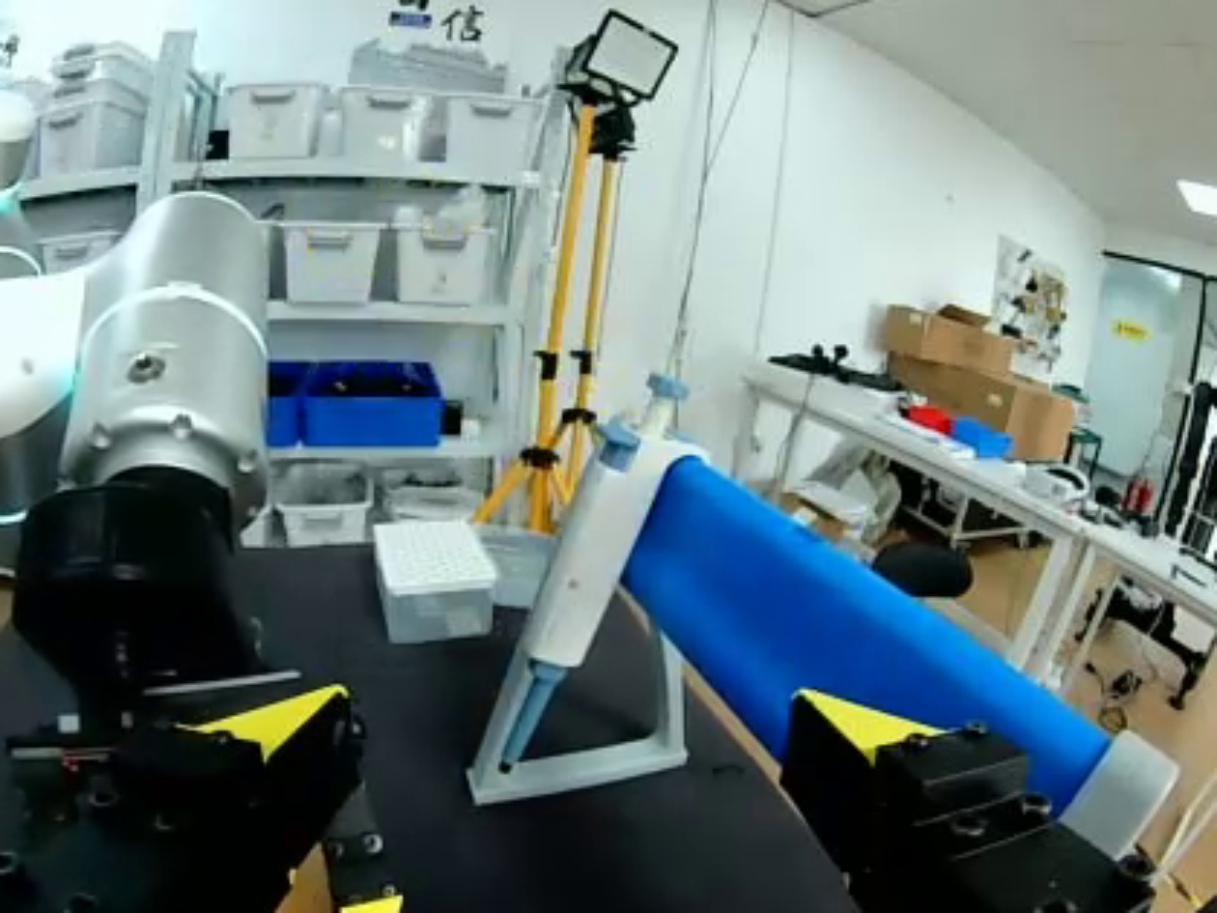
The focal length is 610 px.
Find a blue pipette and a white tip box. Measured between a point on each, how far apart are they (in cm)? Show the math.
Blue pipette: at (615, 511), depth ≈ 26.7 cm
White tip box: at (433, 584), depth ≈ 54.1 cm
Gap across the image ≈ 16.6 cm
Depth gap = 54.1 − 26.7 = 27.4 cm
Distance = √(gap across the image² + depth gap²) = √(16.6² + 27.4²) = 32.0 cm
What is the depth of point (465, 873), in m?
0.32
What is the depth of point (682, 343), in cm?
259.3
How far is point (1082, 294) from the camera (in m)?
3.69
